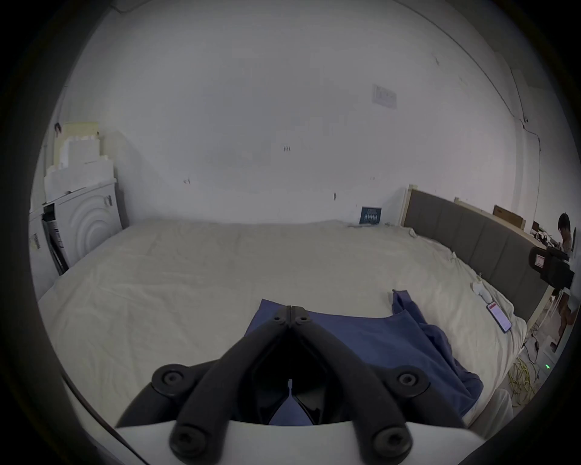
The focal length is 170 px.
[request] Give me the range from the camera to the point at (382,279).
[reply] 553 mm
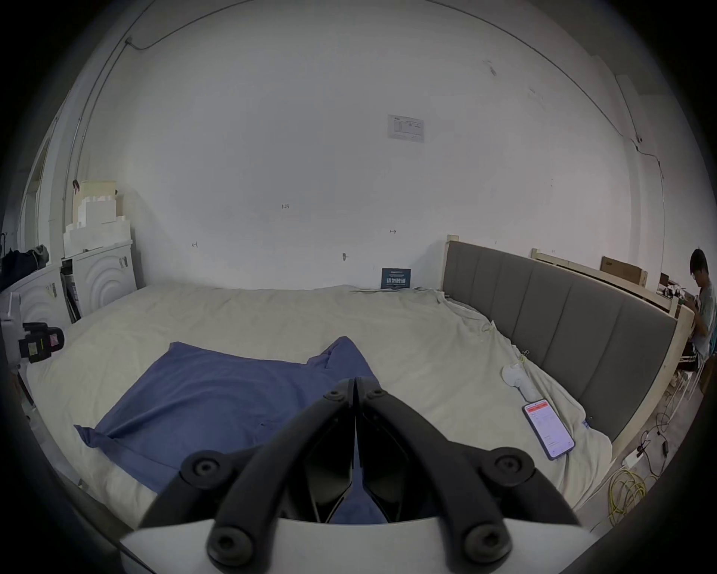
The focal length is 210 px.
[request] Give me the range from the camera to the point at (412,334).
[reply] 689 mm
